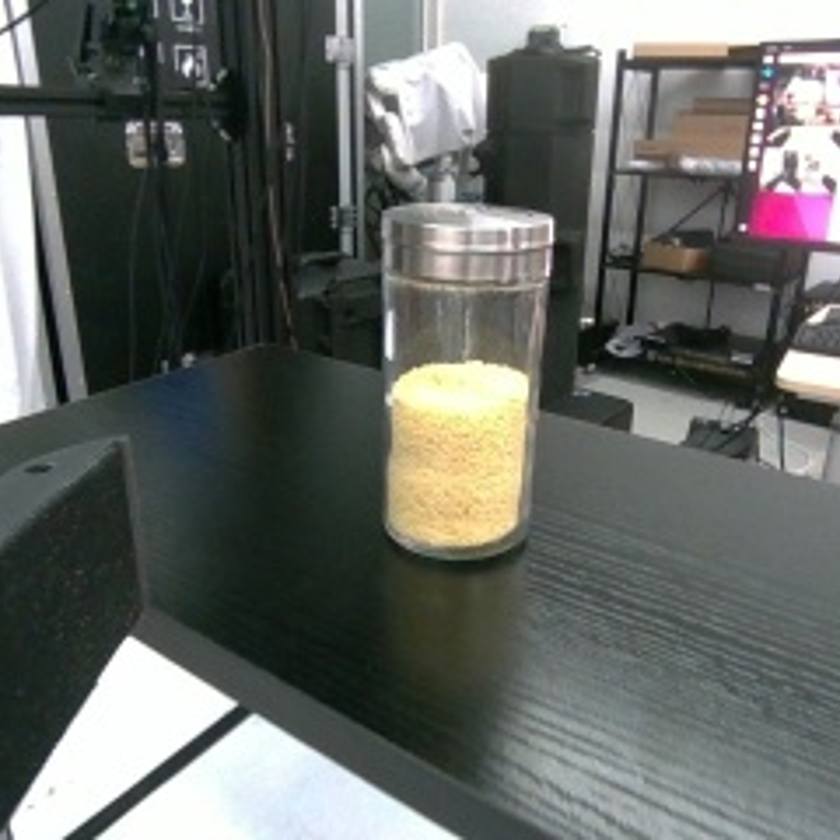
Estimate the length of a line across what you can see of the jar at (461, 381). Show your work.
Real size ≈ 4.3 cm
Opposite edges: (386, 381), (537, 381)
Size in the image = 537 - 386 = 151 px
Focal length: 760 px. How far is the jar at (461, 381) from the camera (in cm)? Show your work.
Depth = focal length * real size / size in the image = 760 * 4.3 / 151 = 21.6 cm
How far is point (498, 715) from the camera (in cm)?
17.1
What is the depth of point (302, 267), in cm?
215.1
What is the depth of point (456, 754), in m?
0.161
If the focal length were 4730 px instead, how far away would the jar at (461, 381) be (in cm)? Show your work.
Depth = focal length * real size / size in the image = 4730 * 4.3 / 151 = 134.7 cm
